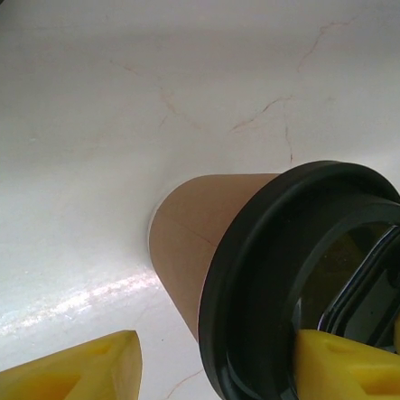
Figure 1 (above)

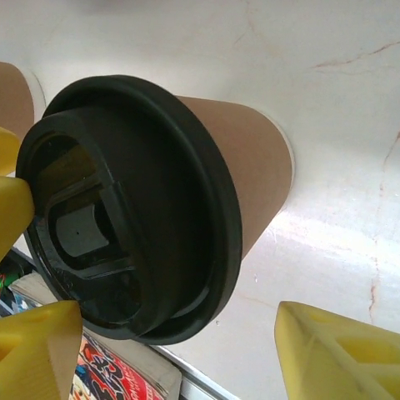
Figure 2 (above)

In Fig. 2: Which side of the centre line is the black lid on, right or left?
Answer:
left
